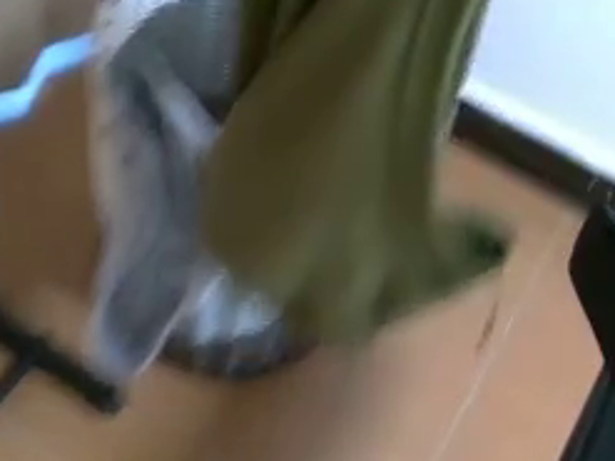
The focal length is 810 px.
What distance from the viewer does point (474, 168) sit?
1.375 metres

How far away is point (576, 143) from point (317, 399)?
65.1cm

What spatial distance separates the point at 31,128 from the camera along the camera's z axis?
1.203m

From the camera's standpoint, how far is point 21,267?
1053 millimetres

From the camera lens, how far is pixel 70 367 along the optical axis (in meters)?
0.947

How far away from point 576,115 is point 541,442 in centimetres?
55.3

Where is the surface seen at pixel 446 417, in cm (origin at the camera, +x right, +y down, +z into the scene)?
(17.6, 24.1, 106.5)

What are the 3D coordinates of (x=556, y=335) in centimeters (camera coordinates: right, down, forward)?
(34.8, 14.8, 119.3)

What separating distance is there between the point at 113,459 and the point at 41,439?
87 millimetres

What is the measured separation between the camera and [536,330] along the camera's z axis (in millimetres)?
1192

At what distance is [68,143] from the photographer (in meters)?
1.202

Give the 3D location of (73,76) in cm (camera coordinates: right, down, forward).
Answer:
(-38.1, -25.1, 128.9)

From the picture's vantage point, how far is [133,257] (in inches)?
23.24

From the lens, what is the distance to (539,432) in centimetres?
108.7

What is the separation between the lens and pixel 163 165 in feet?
1.940
